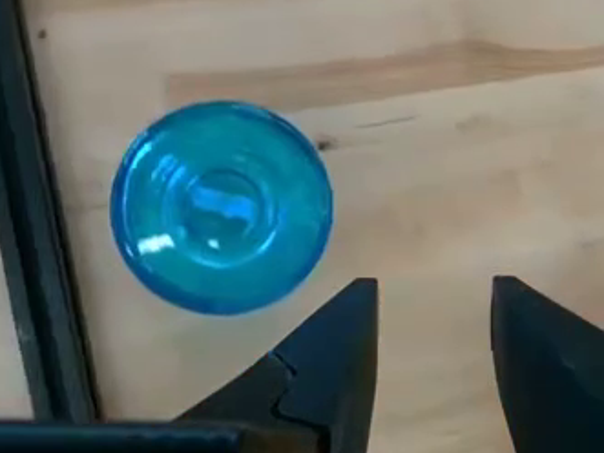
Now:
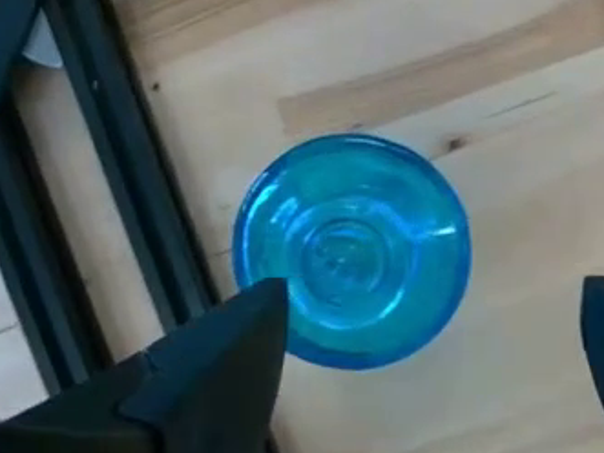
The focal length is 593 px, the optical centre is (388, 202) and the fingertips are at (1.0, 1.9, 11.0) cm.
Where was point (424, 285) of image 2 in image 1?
[286, 248]
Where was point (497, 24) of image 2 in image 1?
[378, 50]
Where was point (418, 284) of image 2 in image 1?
[281, 245]
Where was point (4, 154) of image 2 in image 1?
out of view
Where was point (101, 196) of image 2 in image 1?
out of view
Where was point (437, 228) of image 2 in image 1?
[306, 203]
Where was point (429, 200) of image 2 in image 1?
[304, 177]
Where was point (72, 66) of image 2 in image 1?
out of view
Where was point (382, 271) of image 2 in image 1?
[253, 225]
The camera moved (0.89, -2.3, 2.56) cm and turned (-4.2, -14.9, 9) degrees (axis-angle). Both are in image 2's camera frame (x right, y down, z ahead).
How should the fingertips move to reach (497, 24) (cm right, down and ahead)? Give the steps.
Same point in image 1: (378, 50)
Lens distortion: small
With the camera's turn undone = (378, 50) rotated by (4.2, 14.9, -9) degrees = (507, -11)
Parallax in y = -11 - 24 = -35 px
Pixels from centre = -11 - 202 = -213 px
Depth = (focal length · move down - pixels from centre · move ahead) / parallax = (593 · (-2.3) - (-213) · 2.56) / (-35) = (-1363.9 - (-545.28)) / (-35) = -818.62 / (-35) = 23.4 cm
Right of the camera = (x - centre x) · depth / focal length = (497 - 388) · 23.4 / 593 = 4.3 cm
Down from the camera = (y - centre y) · depth / focal length = (24 - 202) · 23.4 / 593 = -7.0 cm
From the fingertips = (right, down, depth) - fingertips = (4.3, -7.0, 23.4) - (1.0, 1.9, 11.0) = (3.3, -8.9, 12.4) cm
Is that point where the fingertips would close? no
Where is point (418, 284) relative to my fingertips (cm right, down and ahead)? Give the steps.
Same point in image 1: (281, 245)
Lens distortion: small
With the camera's turn undone = (281, 245) rotated by (4.2, 14.9, -9) degrees = (441, 205)
Parallax in y = 205 - 284 = -79 px
Pixels from centre = 205 - 202 = 3 px
Depth = (focal length · move down - pixels from centre · move ahead) / parallax = (593 · (-2.3) - 3 · 2.56) / (-79) = (-1363.9 - 7.68) / (-79) = -1371.58 / (-79) = 17.4 cm
Right of the camera = (x - centre x) · depth / focal length = (418 - 388) · 17.4 / 593 = 0.9 cm
Down from the camera = (y - centre y) · depth / focal length = (284 - 202) · 17.4 / 593 = 2.4 cm
From the fingertips = (right, down, depth) - fingertips = (0.9, 2.4, 17.4) - (1.0, 1.9, 11.0) = (-0.1, 0.5, 6.4) cm
Is that point where the fingertips would close? no
